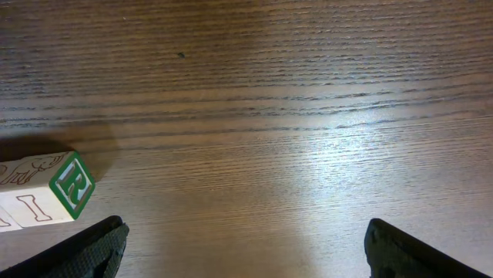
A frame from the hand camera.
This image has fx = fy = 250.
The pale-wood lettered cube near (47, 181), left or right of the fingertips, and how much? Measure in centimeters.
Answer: Left: 10.0 centimeters.
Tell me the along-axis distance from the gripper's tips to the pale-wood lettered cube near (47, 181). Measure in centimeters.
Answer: 3.3 centimeters.
